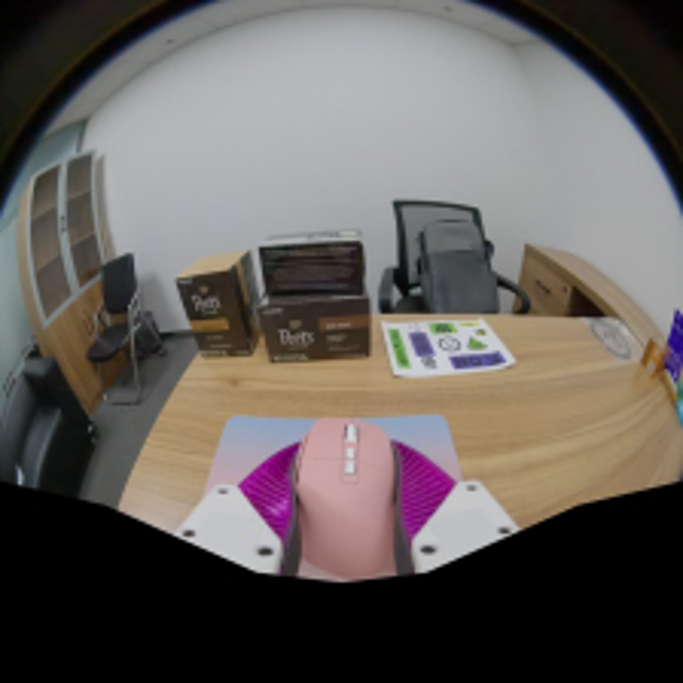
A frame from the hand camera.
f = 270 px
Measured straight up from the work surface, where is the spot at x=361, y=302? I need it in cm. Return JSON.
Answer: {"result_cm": 9.1}
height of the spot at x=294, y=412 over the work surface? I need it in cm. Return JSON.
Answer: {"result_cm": 0.0}
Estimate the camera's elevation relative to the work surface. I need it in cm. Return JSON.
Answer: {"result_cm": 24.8}
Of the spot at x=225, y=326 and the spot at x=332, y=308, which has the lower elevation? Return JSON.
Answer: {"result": "spot at x=225, y=326"}
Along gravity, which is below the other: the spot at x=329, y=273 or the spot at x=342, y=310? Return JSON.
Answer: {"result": "spot at x=342, y=310"}
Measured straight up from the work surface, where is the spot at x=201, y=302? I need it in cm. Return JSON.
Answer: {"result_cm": 10.5}
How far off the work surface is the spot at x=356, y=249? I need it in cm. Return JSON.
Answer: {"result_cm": 16.0}
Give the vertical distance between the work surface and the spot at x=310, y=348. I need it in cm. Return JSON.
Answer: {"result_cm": 2.6}
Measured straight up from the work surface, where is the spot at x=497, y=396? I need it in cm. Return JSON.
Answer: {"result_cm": 0.0}
